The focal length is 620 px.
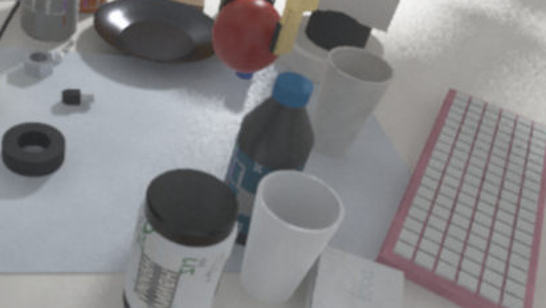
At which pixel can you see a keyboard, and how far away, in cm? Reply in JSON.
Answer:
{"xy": [476, 211], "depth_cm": 66.3}

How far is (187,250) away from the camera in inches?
15.66

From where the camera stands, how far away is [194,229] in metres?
0.391

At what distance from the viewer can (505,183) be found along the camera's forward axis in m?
0.715

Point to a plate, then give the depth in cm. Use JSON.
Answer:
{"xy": [155, 29], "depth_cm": 81.1}

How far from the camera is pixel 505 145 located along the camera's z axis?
2.550ft

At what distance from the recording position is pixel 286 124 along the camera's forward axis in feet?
1.614
